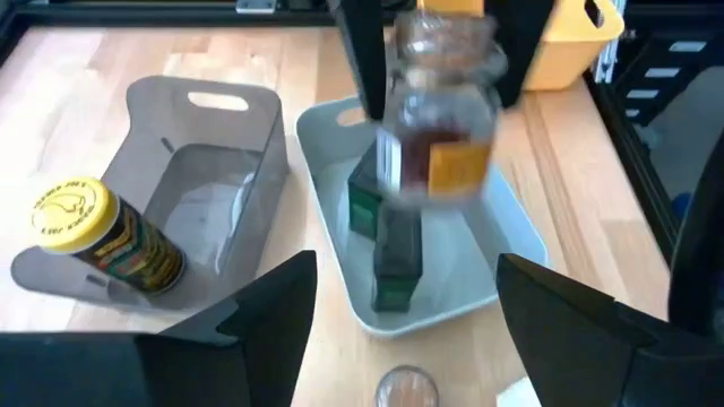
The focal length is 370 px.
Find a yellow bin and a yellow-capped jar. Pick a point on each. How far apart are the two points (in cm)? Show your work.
Yellow bin: pixel (574, 40), depth: about 36.2 cm
Yellow-capped jar: pixel (88, 226), depth: about 21.6 cm
Difference in the image plane: about 41.4 cm
Depth difference = 36.2 - 21.6 = 14.6 cm
Distance = sqrt(difference in the image plane^2 + depth difference^2) = sqrt(41.4^2 + 14.6^2) = 43.9 cm
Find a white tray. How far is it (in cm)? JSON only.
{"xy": [468, 235], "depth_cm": 33.5}
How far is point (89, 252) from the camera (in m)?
0.23
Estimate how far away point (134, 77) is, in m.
0.44
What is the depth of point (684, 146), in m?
1.36
